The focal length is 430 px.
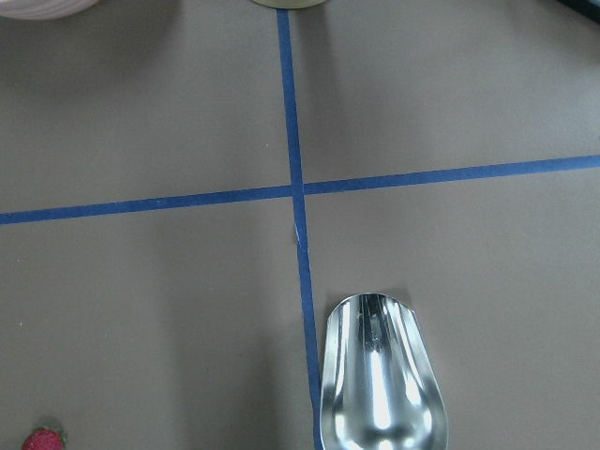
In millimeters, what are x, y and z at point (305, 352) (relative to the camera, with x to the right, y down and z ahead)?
(3, 111, 374)

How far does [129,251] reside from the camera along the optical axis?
38.3cm

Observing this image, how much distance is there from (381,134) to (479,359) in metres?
0.208

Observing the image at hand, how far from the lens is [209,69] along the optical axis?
380mm

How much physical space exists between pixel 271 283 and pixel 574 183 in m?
0.268

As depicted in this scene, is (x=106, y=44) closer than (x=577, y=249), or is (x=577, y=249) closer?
(x=577, y=249)

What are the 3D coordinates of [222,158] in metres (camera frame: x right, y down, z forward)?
(-0.069, -0.057, 0.379)

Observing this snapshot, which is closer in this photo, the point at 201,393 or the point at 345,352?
the point at 345,352

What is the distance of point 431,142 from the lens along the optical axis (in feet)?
1.209

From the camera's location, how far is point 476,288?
0.366m

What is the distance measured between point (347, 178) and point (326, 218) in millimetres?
39

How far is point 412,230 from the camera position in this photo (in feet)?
1.211

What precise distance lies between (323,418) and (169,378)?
139 mm

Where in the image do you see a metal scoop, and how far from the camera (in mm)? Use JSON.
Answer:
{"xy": [379, 385], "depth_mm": 347}

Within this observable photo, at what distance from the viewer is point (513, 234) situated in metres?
0.364

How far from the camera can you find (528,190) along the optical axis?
0.364m

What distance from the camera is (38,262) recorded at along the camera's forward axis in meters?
0.387
